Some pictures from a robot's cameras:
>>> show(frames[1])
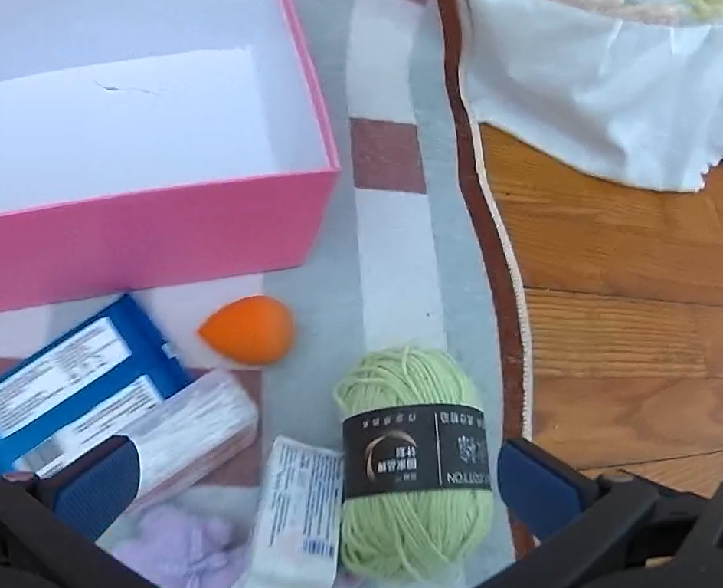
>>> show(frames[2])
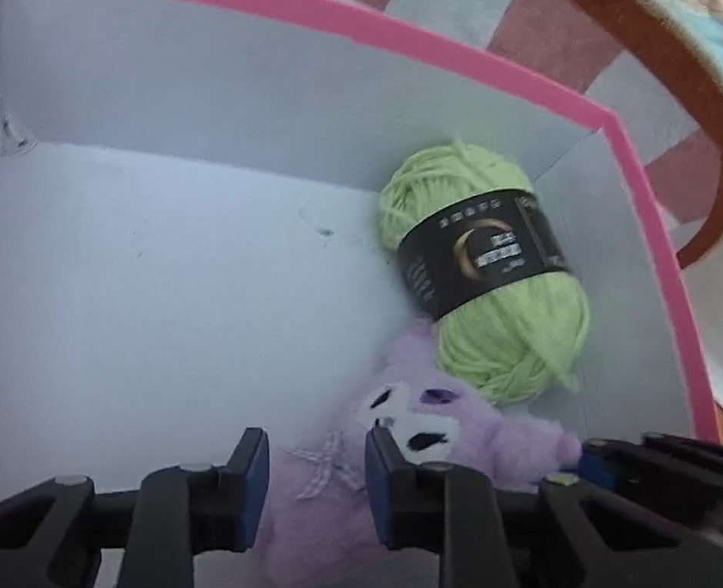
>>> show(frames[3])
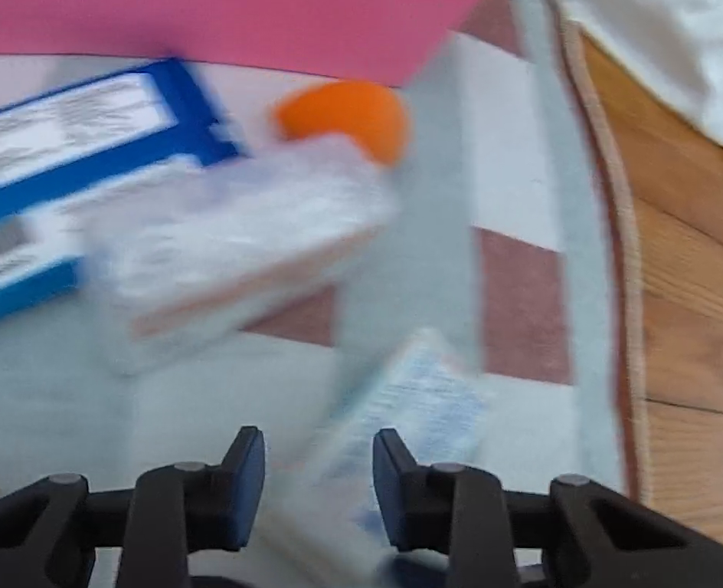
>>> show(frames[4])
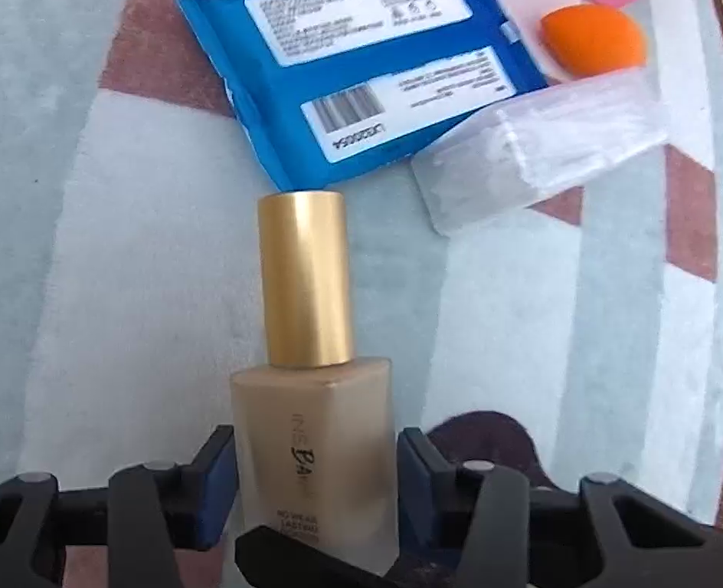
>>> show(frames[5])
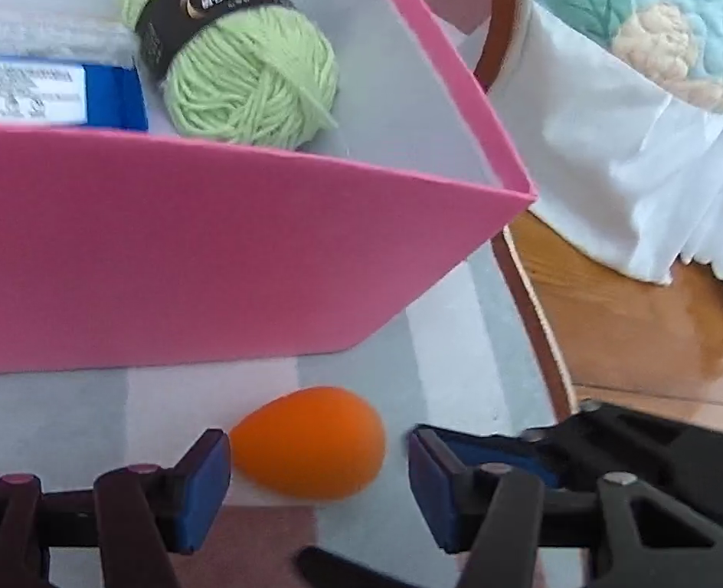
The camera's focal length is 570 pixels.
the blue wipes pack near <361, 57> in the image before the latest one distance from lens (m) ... 0.19
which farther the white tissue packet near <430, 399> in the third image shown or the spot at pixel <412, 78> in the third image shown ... spot at pixel <412, 78> in the third image shown
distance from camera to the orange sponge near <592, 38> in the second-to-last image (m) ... 0.22
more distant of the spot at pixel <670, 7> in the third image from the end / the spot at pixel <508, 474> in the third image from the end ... spot at pixel <670, 7> in the third image from the end
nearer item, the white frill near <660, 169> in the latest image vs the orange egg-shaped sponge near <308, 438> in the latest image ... orange egg-shaped sponge
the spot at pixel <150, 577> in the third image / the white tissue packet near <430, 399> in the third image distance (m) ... 0.13
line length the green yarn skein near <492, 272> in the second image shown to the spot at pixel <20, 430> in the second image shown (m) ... 0.20
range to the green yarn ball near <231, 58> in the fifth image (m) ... 0.20
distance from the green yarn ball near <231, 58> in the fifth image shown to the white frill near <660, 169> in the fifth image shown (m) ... 0.34
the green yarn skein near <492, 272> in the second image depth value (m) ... 0.23
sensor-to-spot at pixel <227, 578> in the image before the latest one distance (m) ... 0.17
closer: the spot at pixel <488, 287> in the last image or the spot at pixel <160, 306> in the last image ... spot at pixel <160, 306> in the last image
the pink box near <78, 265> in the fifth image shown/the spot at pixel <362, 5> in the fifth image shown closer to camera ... pink box near <78, 265> in the fifth image shown
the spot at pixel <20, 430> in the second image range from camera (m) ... 0.18
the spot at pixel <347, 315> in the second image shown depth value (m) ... 0.27
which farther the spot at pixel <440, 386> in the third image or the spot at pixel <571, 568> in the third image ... spot at pixel <440, 386> in the third image
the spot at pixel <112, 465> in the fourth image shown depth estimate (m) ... 0.16
